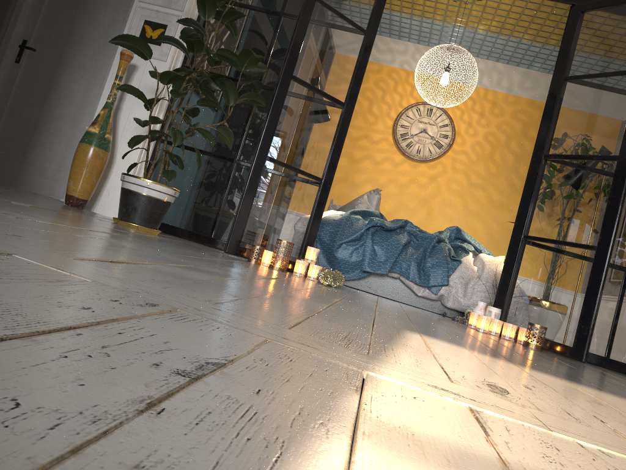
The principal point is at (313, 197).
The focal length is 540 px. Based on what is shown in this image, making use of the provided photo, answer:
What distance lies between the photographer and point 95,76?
437cm

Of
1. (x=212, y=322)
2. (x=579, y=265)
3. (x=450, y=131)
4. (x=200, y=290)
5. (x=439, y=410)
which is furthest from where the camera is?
(x=450, y=131)

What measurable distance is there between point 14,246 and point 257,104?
2.81 metres

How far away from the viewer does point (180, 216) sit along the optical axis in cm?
388

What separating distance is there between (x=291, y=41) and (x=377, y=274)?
183 centimetres

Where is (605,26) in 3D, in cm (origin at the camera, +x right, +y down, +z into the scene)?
(190, -111, 352)

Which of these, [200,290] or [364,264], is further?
[364,264]

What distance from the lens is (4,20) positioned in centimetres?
441

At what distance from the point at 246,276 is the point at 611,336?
2.59 m

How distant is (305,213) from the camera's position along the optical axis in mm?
3674

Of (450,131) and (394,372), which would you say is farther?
(450,131)

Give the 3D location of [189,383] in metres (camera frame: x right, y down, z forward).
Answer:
(-0.12, 0.17, 0.50)

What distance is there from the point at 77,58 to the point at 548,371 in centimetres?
412

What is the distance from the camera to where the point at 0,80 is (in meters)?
4.44

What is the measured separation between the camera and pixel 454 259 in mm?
4024

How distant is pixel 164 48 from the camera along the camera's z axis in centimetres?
391

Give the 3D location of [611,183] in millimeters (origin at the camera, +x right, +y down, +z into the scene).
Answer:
(1758, -87, 3190)

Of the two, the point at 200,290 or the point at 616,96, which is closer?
the point at 200,290

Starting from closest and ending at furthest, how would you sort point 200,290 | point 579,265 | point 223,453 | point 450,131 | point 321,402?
1. point 223,453
2. point 321,402
3. point 200,290
4. point 579,265
5. point 450,131

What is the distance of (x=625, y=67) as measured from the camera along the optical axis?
333 centimetres

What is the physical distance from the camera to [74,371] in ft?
1.45

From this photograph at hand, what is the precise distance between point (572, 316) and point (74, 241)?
278cm

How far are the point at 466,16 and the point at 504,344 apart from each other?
3.99 meters
